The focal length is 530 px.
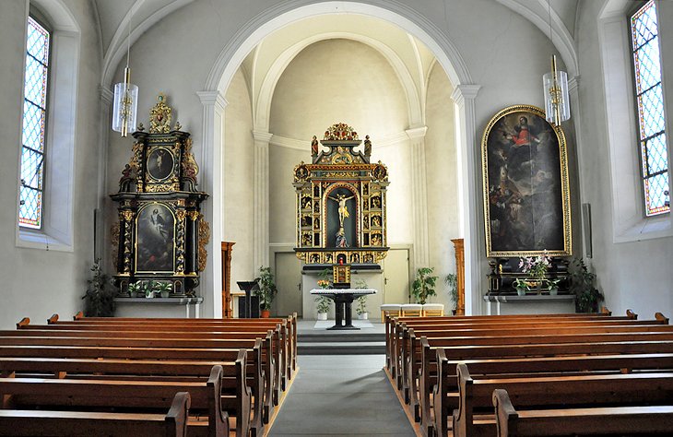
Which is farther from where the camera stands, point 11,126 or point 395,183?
point 395,183

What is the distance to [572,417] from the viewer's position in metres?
2.30

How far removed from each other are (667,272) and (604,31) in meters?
4.46

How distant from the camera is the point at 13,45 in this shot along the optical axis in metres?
7.57

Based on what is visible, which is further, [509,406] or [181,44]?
[181,44]

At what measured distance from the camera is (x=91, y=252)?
32.9 ft

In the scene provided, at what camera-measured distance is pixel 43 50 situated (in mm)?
9352

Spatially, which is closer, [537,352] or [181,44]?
[537,352]

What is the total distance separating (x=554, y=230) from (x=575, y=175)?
1189 mm

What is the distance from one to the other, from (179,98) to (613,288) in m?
8.86

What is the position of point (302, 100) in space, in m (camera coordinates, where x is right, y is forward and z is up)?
(-1.10, 17.28, 3.83)

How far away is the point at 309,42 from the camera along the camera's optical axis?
16.7 meters

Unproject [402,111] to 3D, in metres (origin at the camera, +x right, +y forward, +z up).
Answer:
(2.10, 16.86, 3.42)

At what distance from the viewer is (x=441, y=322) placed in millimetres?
6750

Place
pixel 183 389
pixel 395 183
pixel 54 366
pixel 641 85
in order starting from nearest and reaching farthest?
pixel 183 389
pixel 54 366
pixel 641 85
pixel 395 183

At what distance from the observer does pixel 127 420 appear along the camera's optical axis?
7.32 ft

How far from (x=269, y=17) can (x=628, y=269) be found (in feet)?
26.9

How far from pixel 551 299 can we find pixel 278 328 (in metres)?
6.11

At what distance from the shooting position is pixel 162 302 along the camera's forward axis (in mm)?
9898

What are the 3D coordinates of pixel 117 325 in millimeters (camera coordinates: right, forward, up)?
(-2590, 6266, -1270)

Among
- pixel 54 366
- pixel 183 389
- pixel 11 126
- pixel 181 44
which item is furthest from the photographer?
pixel 181 44

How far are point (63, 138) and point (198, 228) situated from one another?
2.84m

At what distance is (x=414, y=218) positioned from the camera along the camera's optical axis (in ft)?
53.2
